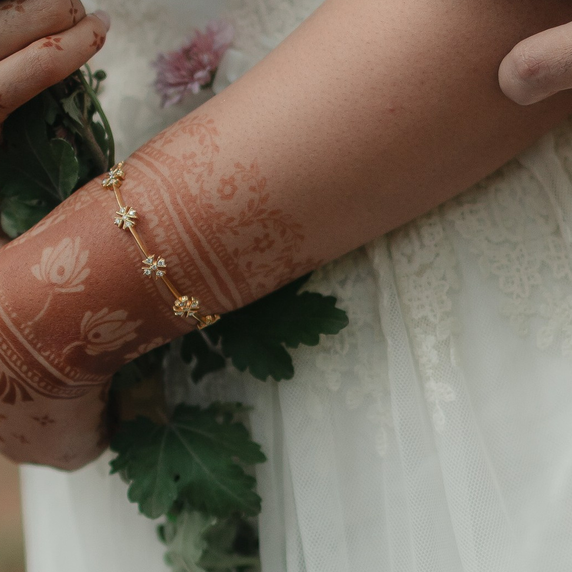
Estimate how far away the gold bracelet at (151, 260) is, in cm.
114.5
